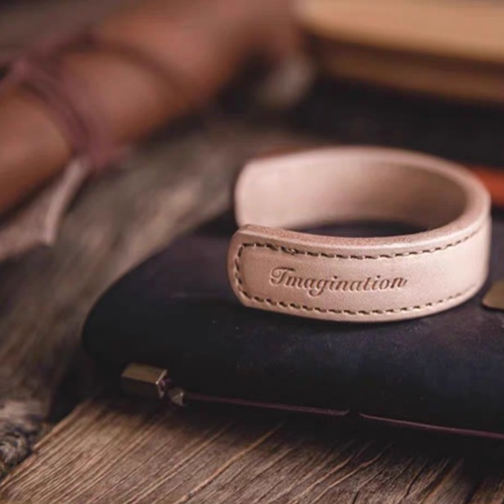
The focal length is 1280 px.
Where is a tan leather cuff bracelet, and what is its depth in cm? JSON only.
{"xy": [357, 260], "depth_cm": 31.8}
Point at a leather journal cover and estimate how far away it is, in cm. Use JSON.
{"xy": [431, 353], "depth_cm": 31.5}
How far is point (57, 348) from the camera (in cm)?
36.6
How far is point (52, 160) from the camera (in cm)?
41.5
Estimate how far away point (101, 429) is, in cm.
33.1
